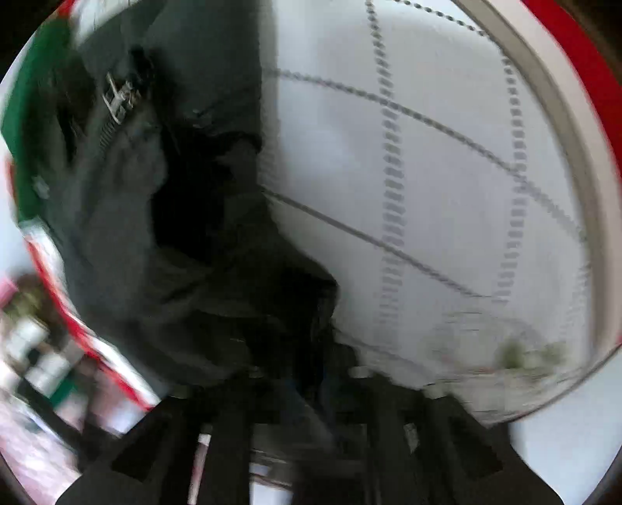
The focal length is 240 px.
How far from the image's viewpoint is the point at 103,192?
5.62 inches

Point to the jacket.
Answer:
(128,217)

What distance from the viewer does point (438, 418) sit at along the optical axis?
5.3 cm
